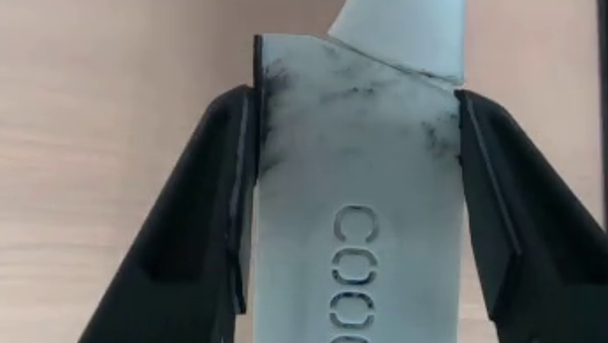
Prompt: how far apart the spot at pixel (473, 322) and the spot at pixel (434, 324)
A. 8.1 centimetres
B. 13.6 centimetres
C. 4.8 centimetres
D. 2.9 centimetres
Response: B.

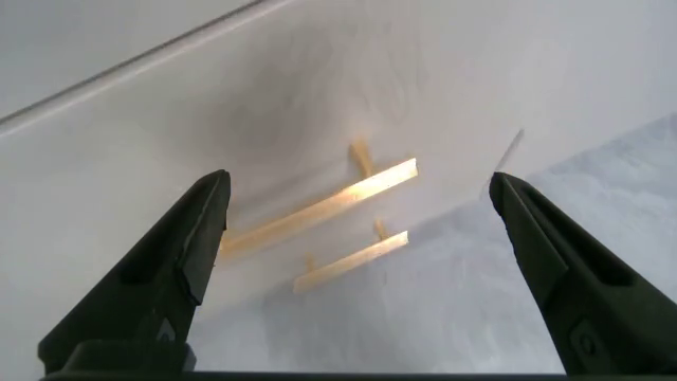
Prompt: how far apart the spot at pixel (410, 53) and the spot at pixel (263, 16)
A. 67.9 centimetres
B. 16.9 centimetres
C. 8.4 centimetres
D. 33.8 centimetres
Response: C.

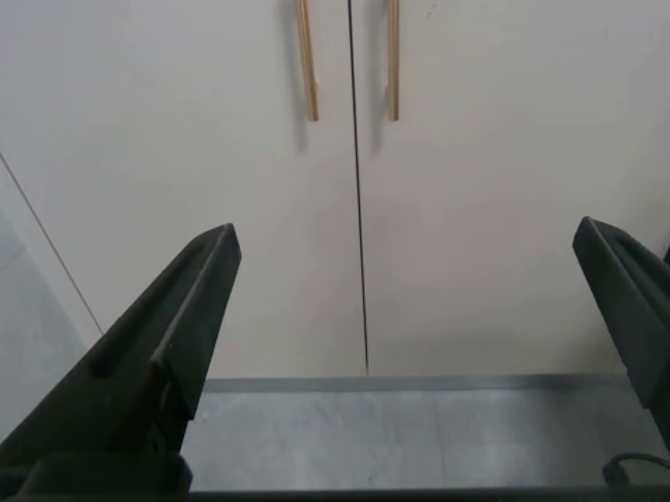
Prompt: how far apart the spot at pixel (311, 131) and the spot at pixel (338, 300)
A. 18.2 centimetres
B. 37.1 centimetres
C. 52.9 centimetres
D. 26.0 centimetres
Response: D.

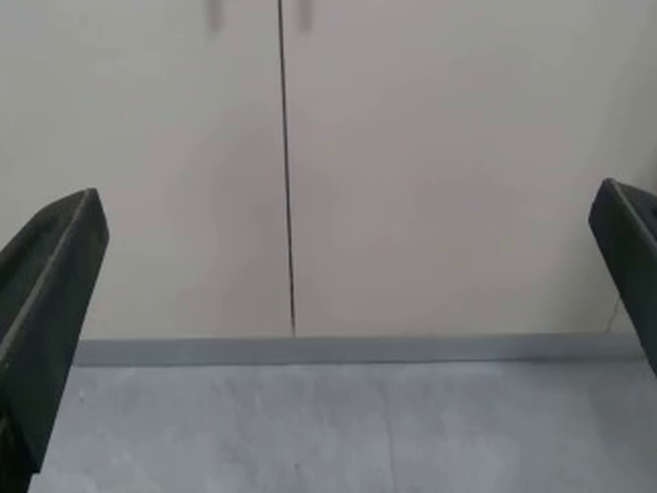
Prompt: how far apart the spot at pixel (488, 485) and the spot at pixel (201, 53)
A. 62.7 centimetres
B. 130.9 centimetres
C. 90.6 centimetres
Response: A.

